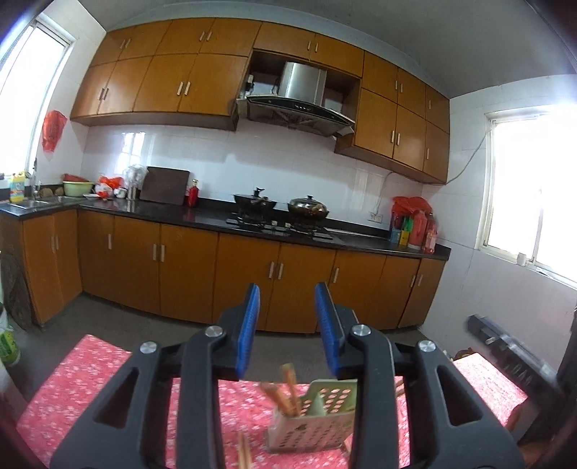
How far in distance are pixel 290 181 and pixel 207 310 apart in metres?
1.230

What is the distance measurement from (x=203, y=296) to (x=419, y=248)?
6.037 feet

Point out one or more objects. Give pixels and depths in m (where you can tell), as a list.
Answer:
- holder (313, 420): 0.201 m
- red cloth (90, 390)

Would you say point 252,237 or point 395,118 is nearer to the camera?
point 252,237

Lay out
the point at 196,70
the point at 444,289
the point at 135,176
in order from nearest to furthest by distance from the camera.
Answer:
the point at 196,70
the point at 135,176
the point at 444,289

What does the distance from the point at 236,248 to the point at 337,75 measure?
5.256 ft

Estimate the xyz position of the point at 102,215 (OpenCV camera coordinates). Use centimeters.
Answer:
(-125.3, -13.8, 110.6)

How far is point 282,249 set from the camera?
1379 mm

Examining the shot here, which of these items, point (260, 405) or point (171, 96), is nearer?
point (260, 405)

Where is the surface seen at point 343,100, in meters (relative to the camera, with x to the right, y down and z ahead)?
(0.522, -1.276, 1.771)

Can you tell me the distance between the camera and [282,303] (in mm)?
1459

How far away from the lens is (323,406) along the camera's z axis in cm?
25.1

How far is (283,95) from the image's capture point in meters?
1.428

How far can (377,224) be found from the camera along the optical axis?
210.4 centimetres

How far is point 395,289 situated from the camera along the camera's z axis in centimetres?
161.2

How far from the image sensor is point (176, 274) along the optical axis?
4.218 feet

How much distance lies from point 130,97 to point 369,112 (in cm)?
191.4

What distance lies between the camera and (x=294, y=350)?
1.404m
